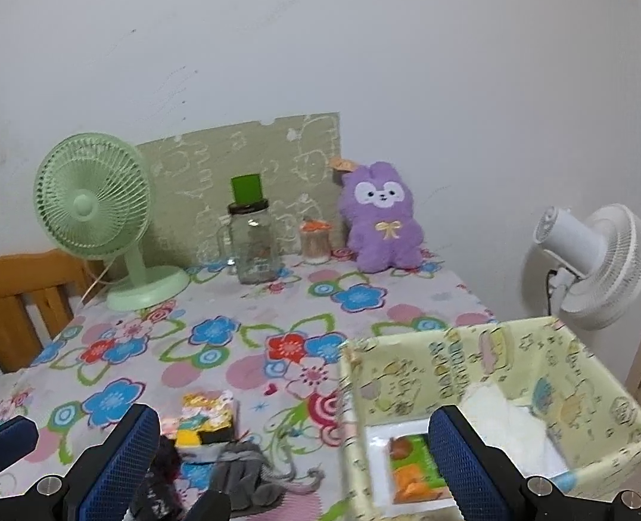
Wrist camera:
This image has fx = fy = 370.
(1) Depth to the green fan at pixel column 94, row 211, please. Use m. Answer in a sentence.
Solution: The estimated depth of the green fan at pixel column 94, row 211 from the camera is 0.486 m.
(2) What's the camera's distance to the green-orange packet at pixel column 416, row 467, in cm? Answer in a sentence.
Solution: Measured from the camera, the green-orange packet at pixel column 416, row 467 is 22.1 cm away.
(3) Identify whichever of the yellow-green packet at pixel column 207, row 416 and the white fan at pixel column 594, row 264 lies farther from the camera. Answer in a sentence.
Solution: Measured from the camera, the farther of the yellow-green packet at pixel column 207, row 416 and the white fan at pixel column 594, row 264 is the white fan.
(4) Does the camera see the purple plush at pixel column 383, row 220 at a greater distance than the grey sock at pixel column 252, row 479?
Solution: yes
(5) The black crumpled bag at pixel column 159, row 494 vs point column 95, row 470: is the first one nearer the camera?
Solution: no
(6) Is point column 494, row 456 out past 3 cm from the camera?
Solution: yes
